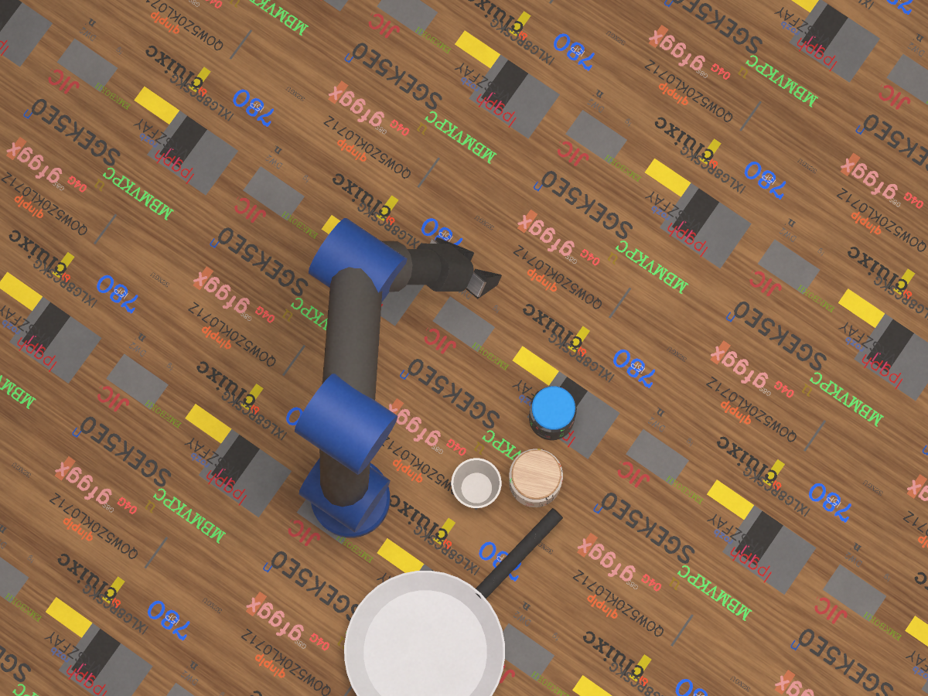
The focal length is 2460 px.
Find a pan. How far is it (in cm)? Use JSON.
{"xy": [433, 632], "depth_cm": 371.0}
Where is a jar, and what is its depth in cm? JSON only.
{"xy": [535, 478], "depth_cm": 363.9}
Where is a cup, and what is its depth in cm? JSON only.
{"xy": [476, 482], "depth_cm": 374.5}
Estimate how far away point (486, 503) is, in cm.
366.5
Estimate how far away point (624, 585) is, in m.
3.722
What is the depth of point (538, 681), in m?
3.701
